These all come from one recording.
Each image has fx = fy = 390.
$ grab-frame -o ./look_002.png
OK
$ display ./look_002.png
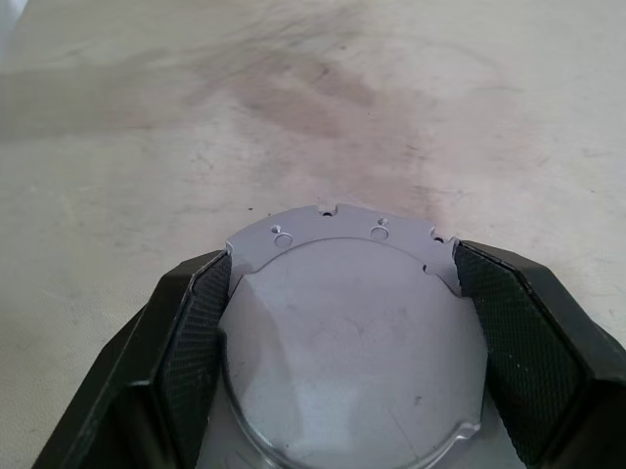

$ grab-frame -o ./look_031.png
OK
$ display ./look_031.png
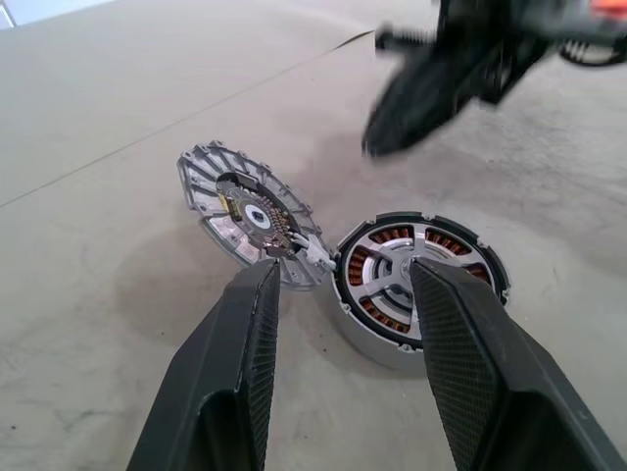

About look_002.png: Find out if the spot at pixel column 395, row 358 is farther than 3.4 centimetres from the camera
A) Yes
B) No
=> A) Yes
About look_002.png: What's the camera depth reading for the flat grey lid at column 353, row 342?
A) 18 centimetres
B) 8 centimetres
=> B) 8 centimetres
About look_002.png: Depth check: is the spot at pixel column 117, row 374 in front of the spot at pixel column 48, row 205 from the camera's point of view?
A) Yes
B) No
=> A) Yes
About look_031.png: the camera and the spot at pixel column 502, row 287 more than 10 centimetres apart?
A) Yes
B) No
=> A) Yes
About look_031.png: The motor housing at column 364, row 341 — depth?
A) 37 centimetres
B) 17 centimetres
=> B) 17 centimetres
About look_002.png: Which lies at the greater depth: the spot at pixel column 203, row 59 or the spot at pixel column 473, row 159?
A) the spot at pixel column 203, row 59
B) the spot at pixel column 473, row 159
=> A) the spot at pixel column 203, row 59
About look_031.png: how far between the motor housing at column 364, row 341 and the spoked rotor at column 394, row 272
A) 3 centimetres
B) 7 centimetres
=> A) 3 centimetres
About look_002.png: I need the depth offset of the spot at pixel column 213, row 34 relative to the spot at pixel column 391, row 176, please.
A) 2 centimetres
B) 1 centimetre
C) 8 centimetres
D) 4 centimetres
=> C) 8 centimetres
